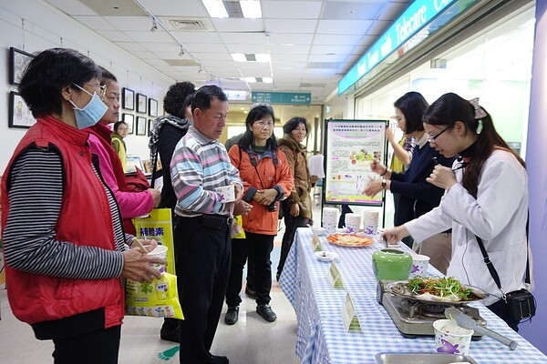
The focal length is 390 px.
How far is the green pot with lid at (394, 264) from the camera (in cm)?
134.6
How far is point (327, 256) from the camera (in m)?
1.712
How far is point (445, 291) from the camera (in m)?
1.111
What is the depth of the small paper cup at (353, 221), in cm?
215.6
